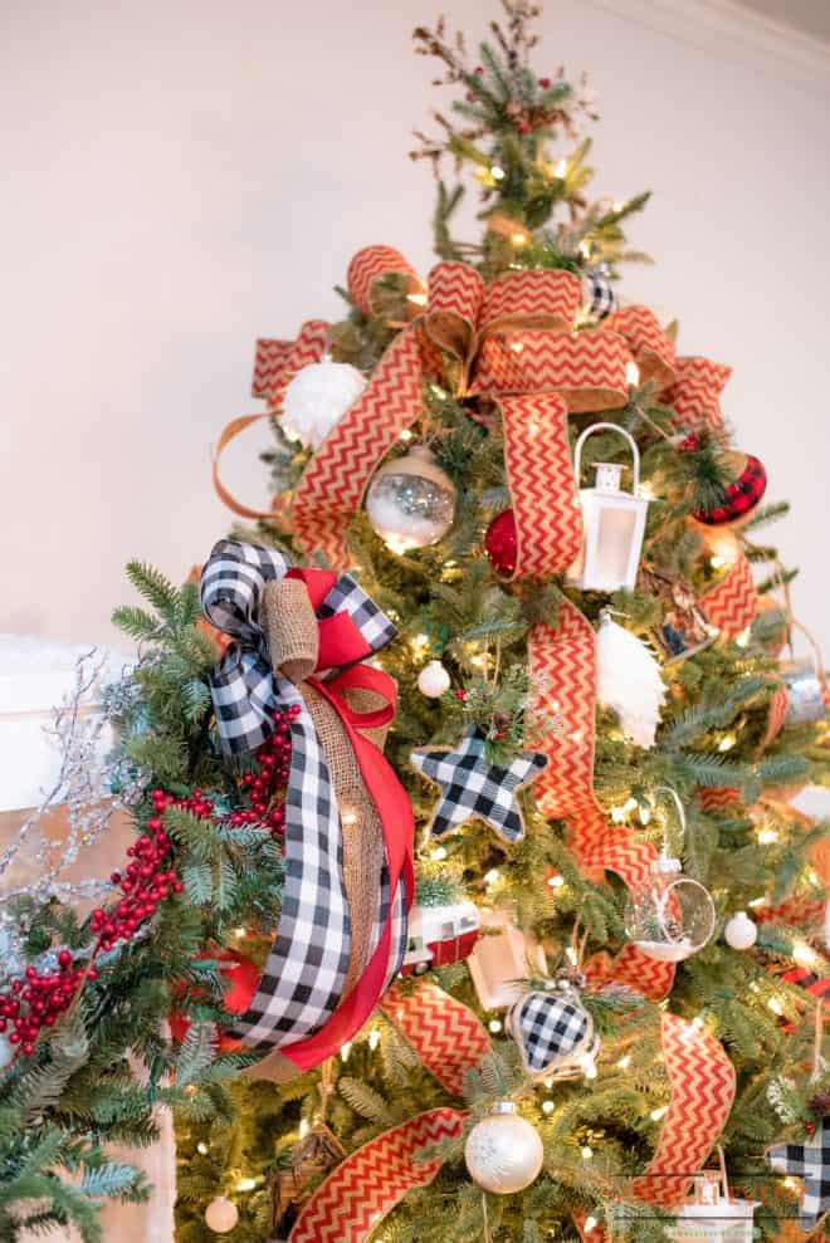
Tell me how far it is between the red berry sprig at (145, 874) and the black and white buffalo check bow at (307, 799). -> Approx. 0.15m
